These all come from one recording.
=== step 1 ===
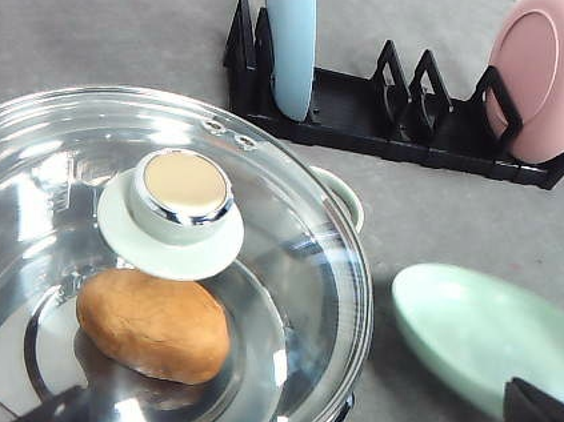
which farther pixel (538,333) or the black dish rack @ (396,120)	black dish rack @ (396,120)
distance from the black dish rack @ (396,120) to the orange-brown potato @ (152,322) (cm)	42
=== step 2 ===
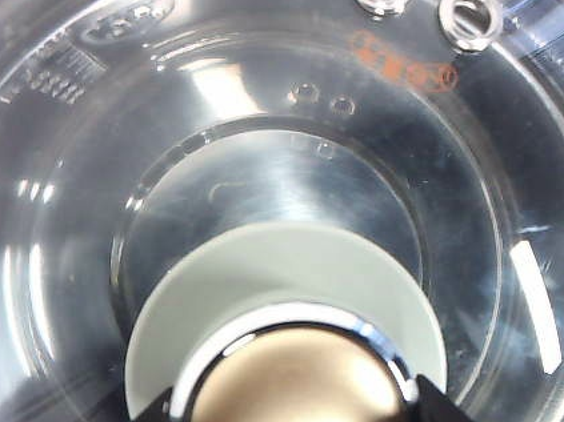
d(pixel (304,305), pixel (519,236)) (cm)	15
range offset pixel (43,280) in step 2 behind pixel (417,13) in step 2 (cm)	8
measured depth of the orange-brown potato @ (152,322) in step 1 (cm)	34
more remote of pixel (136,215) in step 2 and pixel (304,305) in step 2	pixel (136,215) in step 2
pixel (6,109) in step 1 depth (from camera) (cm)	34
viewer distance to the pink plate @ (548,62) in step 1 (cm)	63
